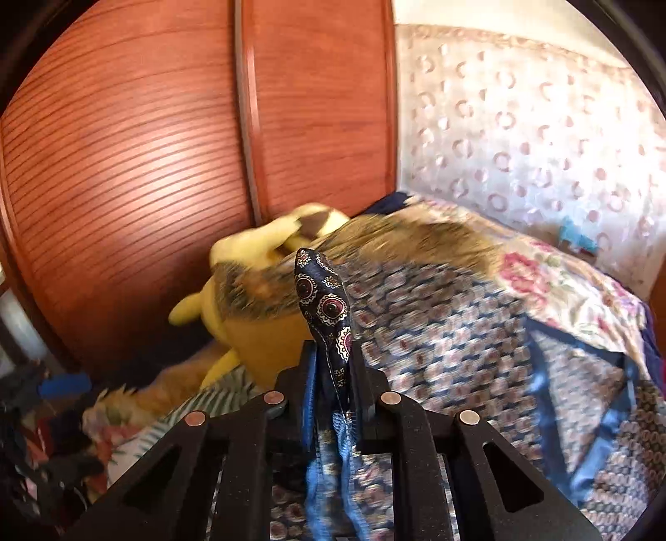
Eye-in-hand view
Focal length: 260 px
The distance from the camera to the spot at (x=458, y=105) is 1.29 m.
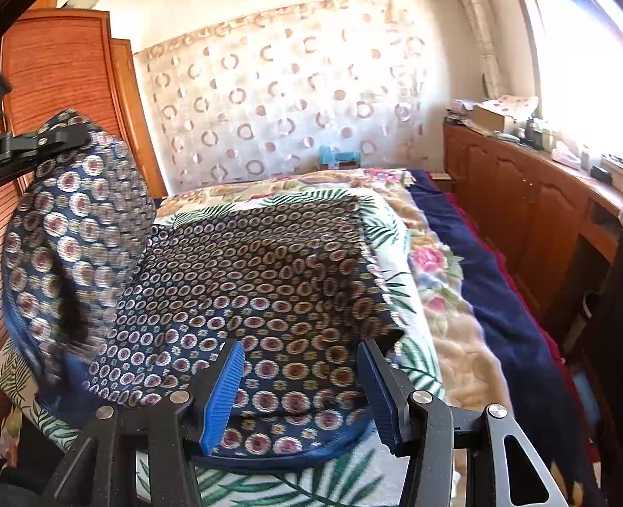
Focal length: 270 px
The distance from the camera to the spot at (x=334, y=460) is 0.14 m.
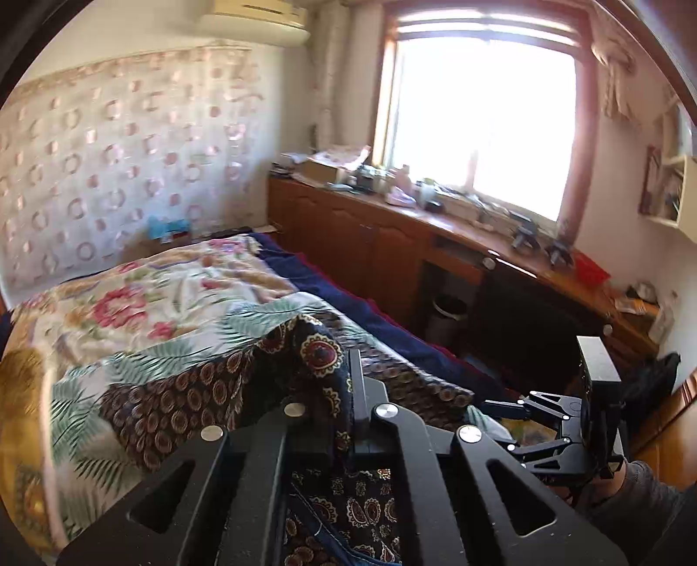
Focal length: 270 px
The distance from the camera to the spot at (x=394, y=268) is 1.43 m.
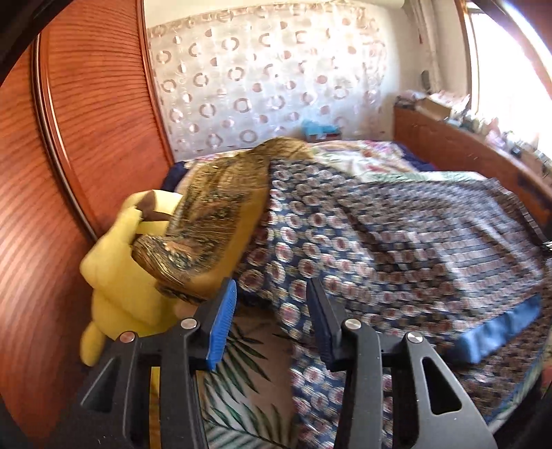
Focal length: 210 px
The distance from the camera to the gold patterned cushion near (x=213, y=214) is 0.24 m.
